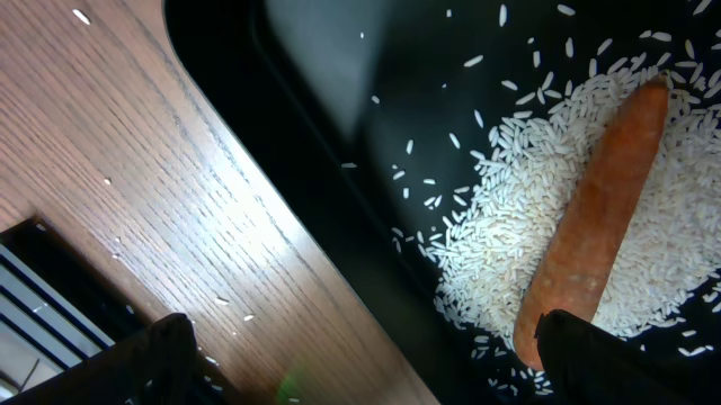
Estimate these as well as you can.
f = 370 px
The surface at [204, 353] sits 0.232 m from the camera.
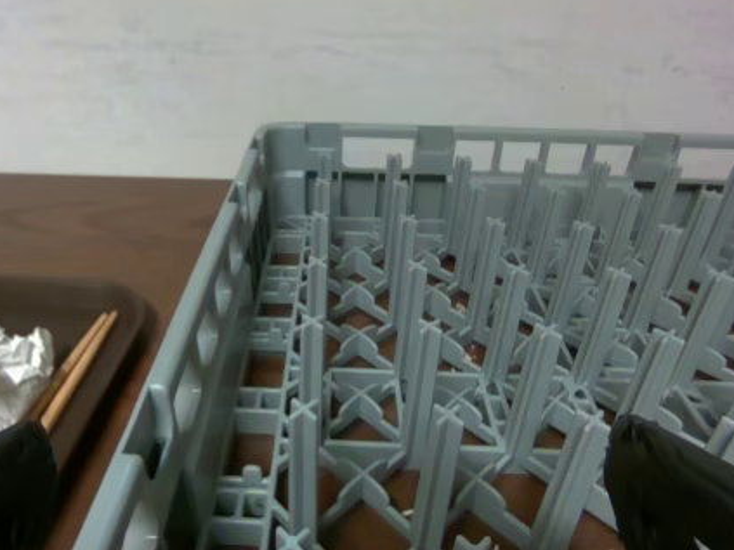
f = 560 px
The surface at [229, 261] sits 0.308 m from the camera.
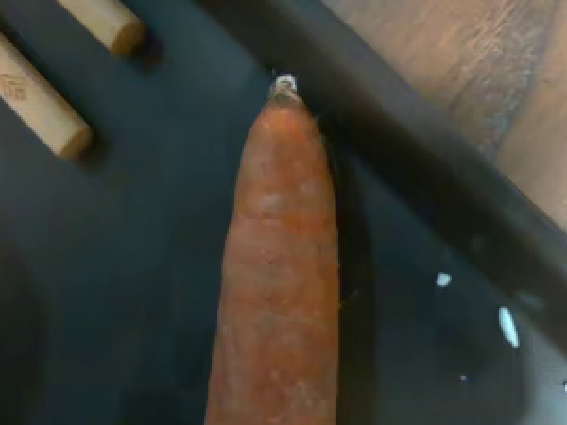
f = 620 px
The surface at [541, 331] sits 0.101 m from the camera.
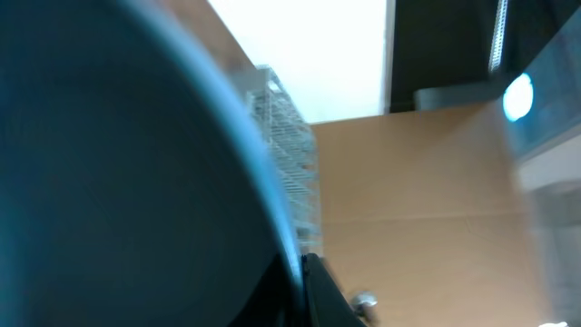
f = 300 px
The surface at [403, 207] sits 1.101 m from the camera.
